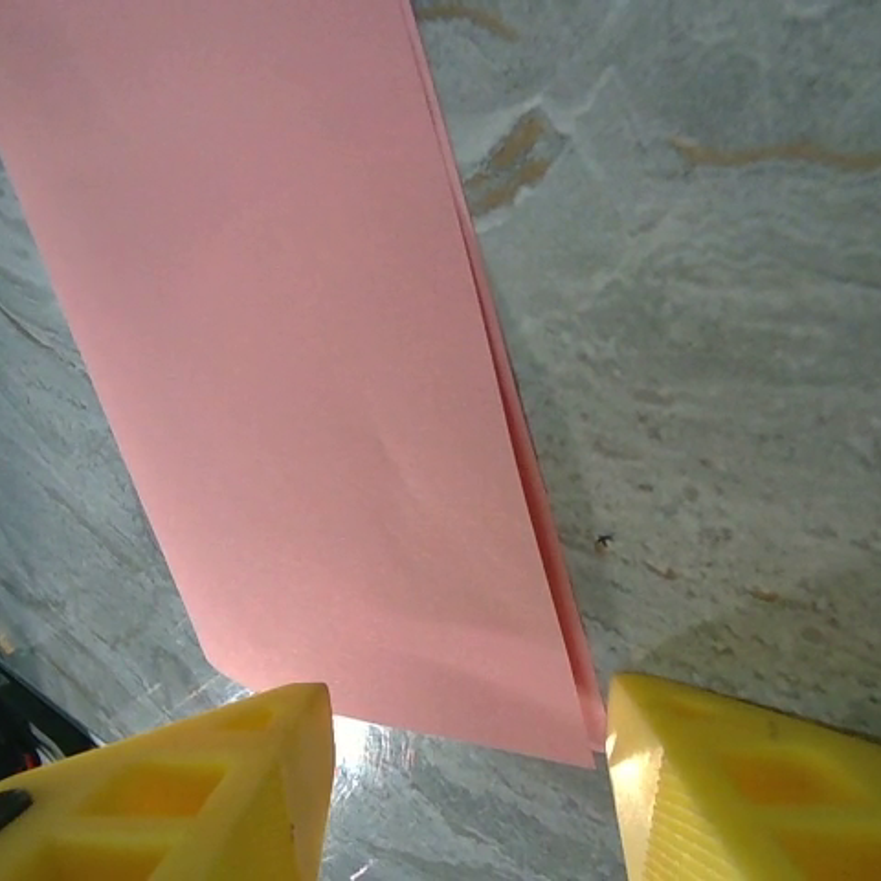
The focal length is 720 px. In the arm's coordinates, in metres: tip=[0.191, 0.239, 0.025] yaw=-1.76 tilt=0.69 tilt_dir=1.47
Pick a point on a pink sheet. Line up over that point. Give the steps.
Pink sheet: at (232, 166)
Going straight down, the gripper lands at: (526, 658)
Error right in the image ≈ -0.048 m
Error up in the image ≈ 0.063 m
Image right, in the arm's axes = (cos(yaw), sin(yaw)) = (cos(-1.76), sin(-1.76)) = (-0.188, -0.982)
Image up, in the arm's axes = (-sin(yaw), cos(yaw)) = (0.982, -0.188)
Move = error right * image right + error up * image up = -0.048 * (-0.188, -0.982) + 0.063 * (0.982, -0.188) = (0.071, 0.035) m
Goal = tip + move = (0.191, 0.239) + (0.071, 0.035) = (0.262, 0.274) m
Length of the move = sqrt(0.071^2 + 0.035^2) = 0.079 m
Lined up before moving (within 0.02 m)? 0.079 >= 0.02, so no
